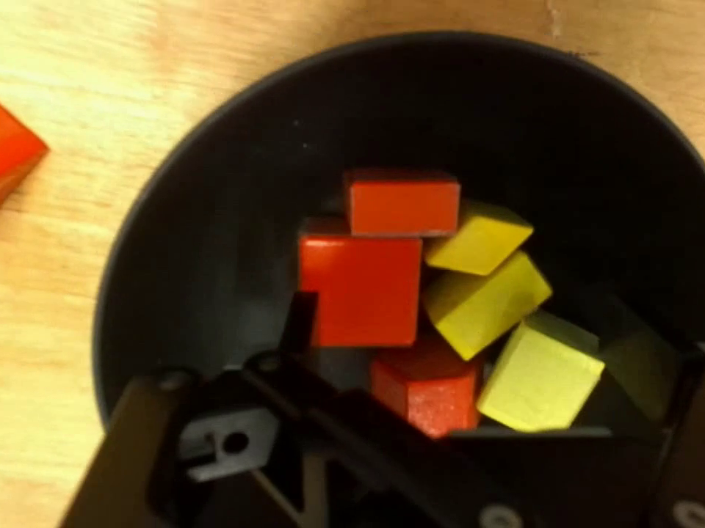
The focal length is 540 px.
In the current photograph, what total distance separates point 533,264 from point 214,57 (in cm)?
12.2

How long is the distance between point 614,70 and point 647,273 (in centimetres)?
7.3

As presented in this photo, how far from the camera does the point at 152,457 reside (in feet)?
0.28

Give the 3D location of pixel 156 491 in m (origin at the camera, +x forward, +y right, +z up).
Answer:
(0.081, -0.029, -0.034)

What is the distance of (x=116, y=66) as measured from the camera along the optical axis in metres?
0.17

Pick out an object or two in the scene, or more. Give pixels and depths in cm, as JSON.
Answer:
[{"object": "bowl", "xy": [228, 190], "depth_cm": 15.7}]

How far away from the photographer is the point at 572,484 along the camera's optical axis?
0.08 m

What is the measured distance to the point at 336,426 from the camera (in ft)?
0.29

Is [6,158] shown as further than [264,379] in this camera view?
Yes

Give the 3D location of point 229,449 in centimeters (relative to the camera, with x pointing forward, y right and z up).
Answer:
(11.4, -2.6, -3.9)

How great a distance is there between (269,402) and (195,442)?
0.059 ft

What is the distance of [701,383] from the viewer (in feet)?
0.33

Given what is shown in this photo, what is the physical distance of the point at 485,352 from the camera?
190 mm

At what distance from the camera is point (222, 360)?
182 mm

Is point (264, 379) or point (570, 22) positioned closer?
point (264, 379)

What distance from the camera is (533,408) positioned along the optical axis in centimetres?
17.1

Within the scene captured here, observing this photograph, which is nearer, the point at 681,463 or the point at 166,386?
the point at 681,463

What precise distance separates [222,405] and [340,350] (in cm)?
9.6
